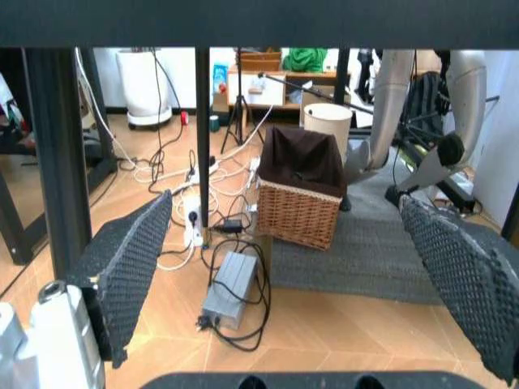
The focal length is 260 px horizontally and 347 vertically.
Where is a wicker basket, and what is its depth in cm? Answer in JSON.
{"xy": [300, 195], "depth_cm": 95.6}
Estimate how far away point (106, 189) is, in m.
1.626
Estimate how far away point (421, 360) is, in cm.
83.8
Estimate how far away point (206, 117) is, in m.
0.933
